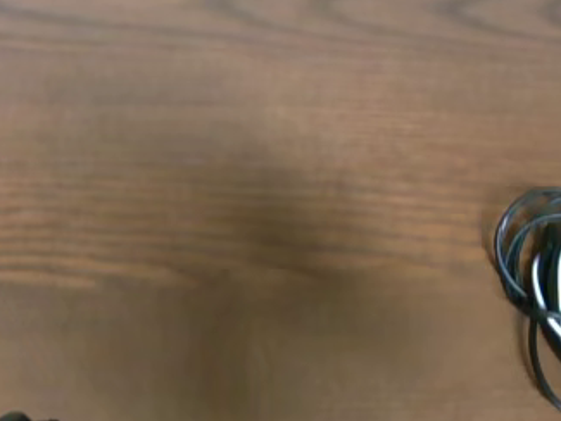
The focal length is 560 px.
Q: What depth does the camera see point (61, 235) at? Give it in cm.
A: 37.4 cm
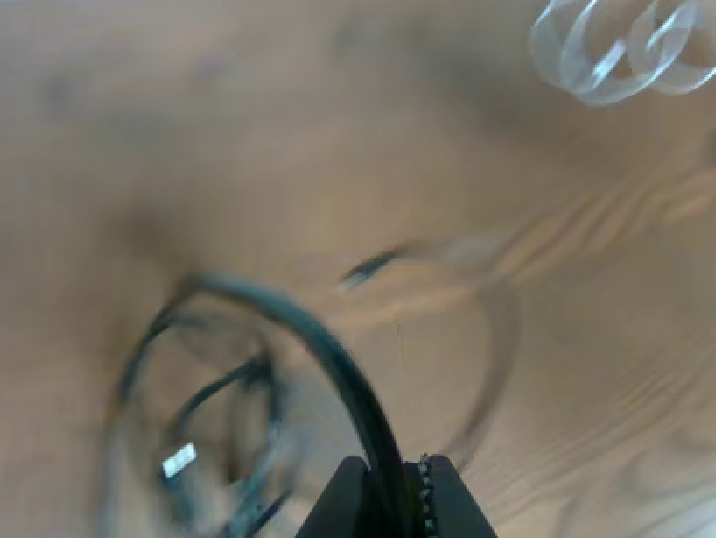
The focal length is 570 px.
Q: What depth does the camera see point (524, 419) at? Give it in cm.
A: 45.2 cm
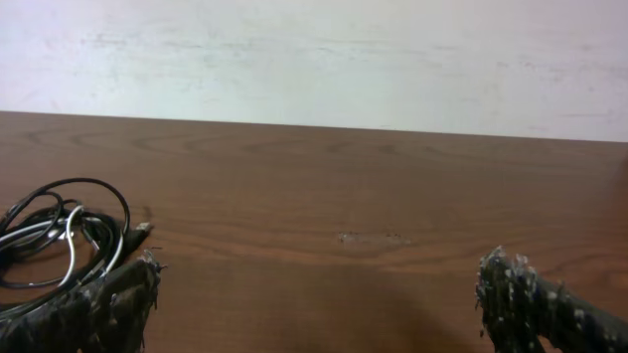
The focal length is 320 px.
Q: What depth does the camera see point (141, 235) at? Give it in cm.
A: 34.5 cm
